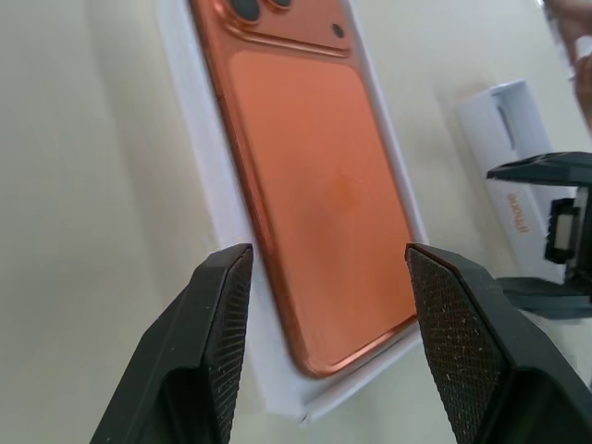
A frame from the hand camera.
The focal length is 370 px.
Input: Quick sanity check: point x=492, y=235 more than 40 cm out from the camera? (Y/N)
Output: N
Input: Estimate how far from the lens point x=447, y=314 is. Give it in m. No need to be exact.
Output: 0.08 m or so.
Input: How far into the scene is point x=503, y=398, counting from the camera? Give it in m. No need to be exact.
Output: Somewhere near 0.06 m.
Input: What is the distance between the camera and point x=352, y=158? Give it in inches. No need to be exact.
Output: Estimated at 6 in.
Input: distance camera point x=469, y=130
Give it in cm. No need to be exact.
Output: 28 cm from the camera.
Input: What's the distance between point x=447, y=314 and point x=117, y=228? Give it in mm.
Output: It comes to 97 mm.
